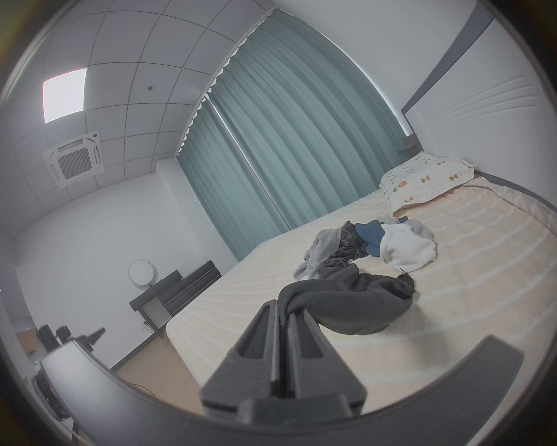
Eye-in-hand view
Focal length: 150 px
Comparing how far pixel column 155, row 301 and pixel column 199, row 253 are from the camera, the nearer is pixel column 155, row 301.
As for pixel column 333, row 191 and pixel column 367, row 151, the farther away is pixel column 333, row 191.
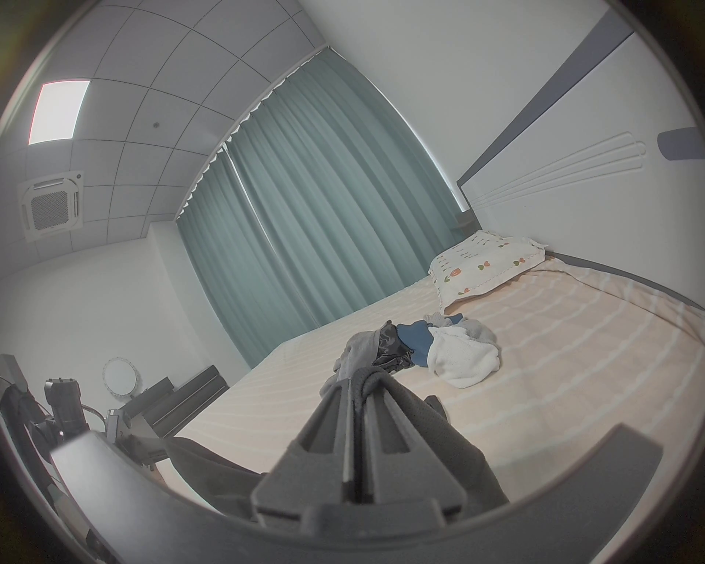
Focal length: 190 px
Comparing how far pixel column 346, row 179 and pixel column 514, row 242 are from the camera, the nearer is pixel column 514, row 242.
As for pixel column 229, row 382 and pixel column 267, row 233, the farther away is pixel column 229, row 382.
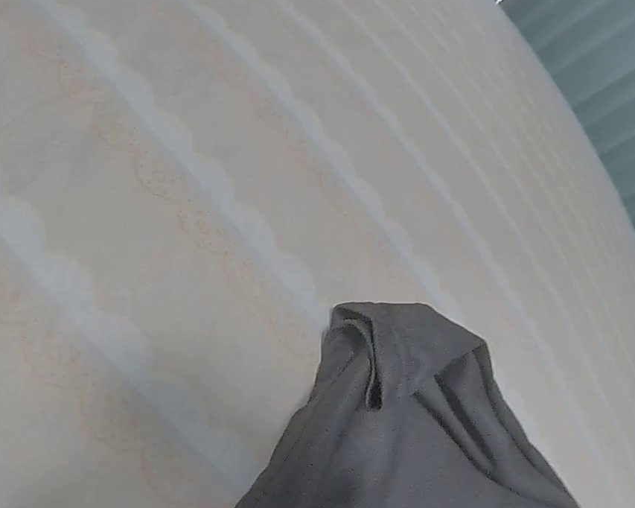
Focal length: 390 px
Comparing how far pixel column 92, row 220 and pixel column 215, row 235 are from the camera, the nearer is pixel column 92, row 220.
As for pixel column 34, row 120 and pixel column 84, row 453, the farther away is pixel column 34, row 120.
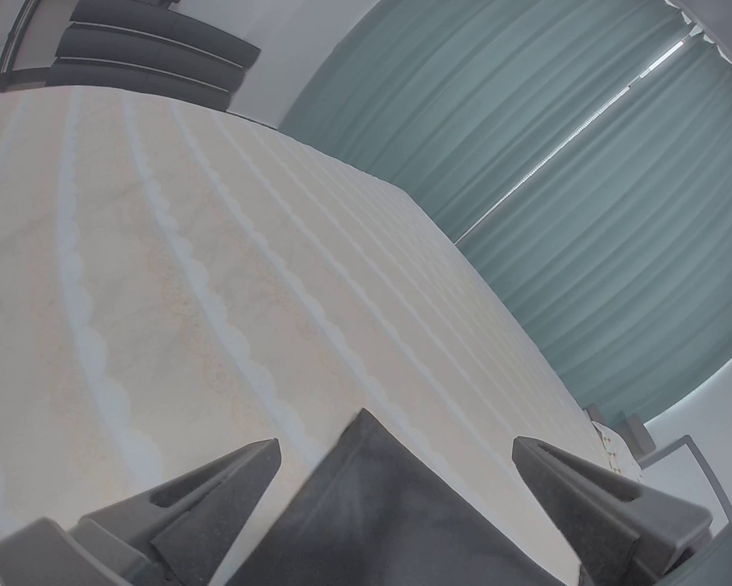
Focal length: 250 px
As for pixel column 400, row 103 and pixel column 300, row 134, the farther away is pixel column 300, row 134.
